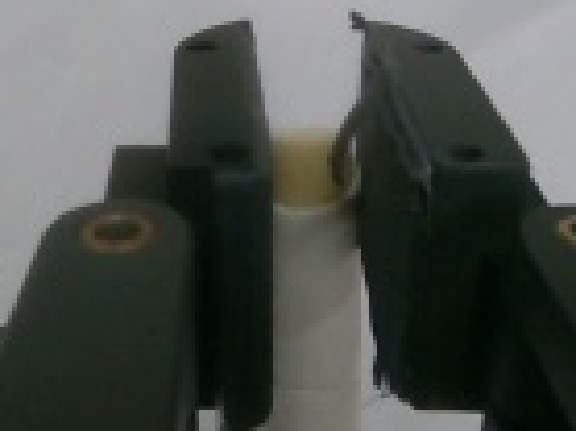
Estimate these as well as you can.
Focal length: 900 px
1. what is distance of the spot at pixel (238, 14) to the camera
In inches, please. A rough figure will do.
Along the camera's viewing axis, the spot at pixel (238, 14) is 7 inches out.
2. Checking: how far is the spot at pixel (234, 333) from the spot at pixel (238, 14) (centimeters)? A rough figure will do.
Measured point to point, the spot at pixel (234, 333) and the spot at pixel (238, 14) are 11 centimeters apart.
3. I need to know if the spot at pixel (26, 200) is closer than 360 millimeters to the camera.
yes
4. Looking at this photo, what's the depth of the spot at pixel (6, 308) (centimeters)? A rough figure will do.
The depth of the spot at pixel (6, 308) is 17 centimeters.
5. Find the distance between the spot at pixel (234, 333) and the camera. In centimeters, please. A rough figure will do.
The spot at pixel (234, 333) appears at a camera distance of 9 centimeters.
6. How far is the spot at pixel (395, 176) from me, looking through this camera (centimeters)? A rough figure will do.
Along the camera's viewing axis, the spot at pixel (395, 176) is 9 centimeters out.
